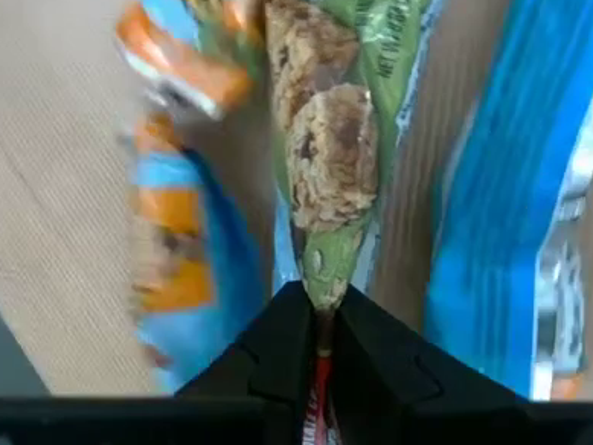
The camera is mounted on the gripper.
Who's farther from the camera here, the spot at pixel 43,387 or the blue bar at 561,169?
The spot at pixel 43,387
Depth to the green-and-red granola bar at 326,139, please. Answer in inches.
Approximately 3.8 inches
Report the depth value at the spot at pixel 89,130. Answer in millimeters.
Approximately 151 millimeters
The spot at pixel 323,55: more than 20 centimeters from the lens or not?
Nope
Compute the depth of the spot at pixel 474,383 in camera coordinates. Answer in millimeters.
Approximately 64 millimeters
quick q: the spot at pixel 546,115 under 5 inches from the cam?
Yep
